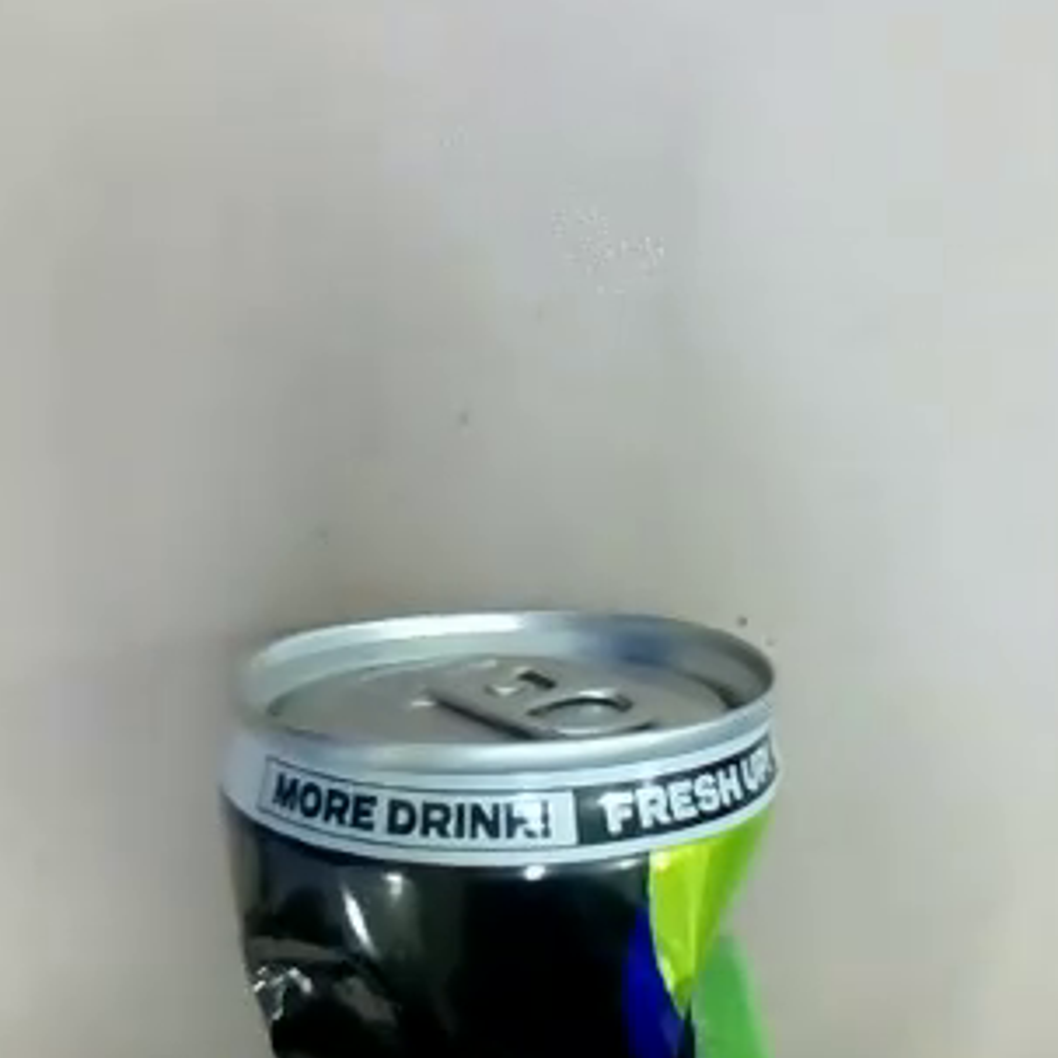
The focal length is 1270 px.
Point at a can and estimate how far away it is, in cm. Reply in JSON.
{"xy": [490, 815], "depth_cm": 10.3}
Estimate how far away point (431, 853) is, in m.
0.104
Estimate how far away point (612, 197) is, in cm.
14.5
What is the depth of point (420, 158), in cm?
14.4
